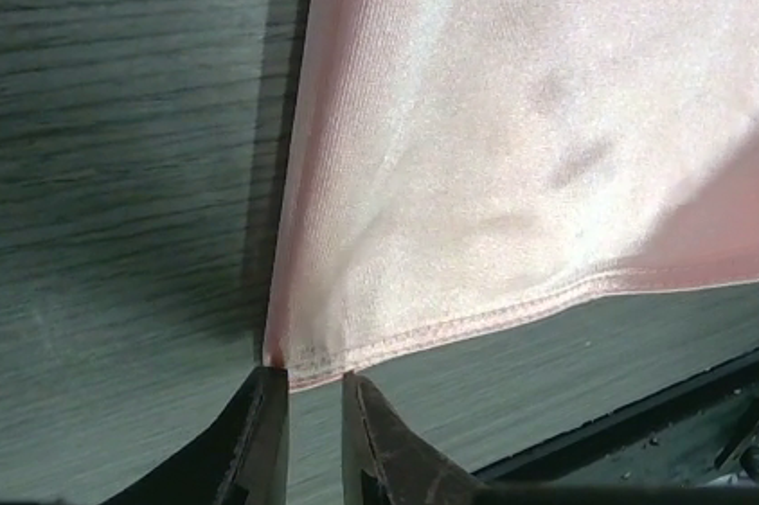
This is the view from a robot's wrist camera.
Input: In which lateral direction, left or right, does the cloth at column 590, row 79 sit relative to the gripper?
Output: right
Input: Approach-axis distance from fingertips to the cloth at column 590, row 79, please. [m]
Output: around 0.049 meters
